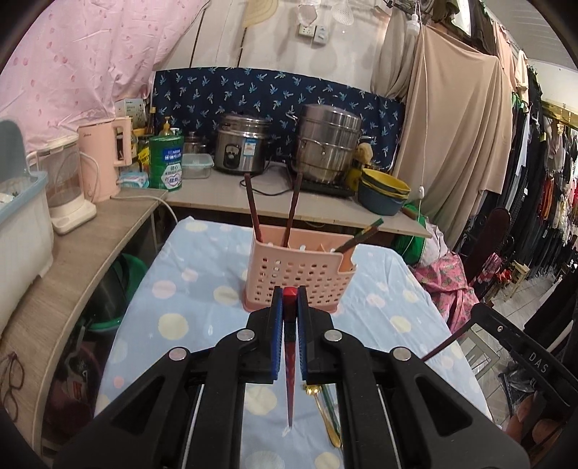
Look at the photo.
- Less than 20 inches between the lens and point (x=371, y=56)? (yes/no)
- no
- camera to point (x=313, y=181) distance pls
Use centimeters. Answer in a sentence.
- The distance from the camera to point (x=313, y=181) is 90.3 centimeters.
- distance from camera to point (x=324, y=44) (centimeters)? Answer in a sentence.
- From the lens, point (x=324, y=44) is about 93.1 centimeters away.
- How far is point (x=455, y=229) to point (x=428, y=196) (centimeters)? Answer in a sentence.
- The straight-line distance between point (x=455, y=229) and point (x=428, y=196) is 28.3 centimeters.
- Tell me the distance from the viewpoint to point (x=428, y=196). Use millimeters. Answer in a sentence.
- The distance between the lens and point (x=428, y=196) is 1238 millimeters.
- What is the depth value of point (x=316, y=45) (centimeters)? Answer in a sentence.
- In this image, the depth of point (x=316, y=45) is roughly 93.3 centimeters.
